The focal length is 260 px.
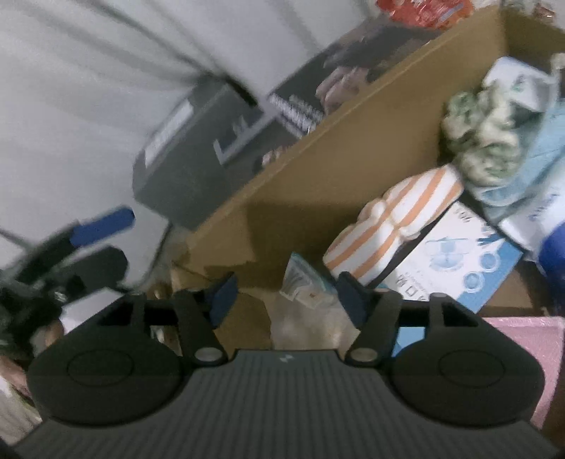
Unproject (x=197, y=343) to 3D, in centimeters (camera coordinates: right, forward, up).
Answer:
(-2.4, 6.3, -3.1)

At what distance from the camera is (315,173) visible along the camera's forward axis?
17.0cm

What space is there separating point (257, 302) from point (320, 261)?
6.7 cm

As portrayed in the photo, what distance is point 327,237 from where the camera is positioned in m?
0.214

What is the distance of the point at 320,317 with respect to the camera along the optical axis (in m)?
0.193

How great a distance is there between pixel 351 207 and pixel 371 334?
146mm

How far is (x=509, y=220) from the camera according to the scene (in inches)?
4.97

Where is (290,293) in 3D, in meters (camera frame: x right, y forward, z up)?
(0.003, 0.213, -0.055)

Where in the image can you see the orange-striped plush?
(392, 230)

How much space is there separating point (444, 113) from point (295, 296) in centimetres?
20.0

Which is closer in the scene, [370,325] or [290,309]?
[370,325]

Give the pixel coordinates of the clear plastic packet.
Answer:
[303,311]

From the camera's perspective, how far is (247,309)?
0.706 ft

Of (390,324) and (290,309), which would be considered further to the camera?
(290,309)

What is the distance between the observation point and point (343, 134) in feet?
0.523

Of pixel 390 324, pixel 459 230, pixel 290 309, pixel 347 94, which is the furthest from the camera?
pixel 347 94

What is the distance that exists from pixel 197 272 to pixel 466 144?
224 mm

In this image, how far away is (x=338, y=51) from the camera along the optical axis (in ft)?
1.666

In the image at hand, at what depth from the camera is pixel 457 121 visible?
0.536 ft

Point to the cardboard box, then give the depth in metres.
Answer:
(317,184), 0.176 metres
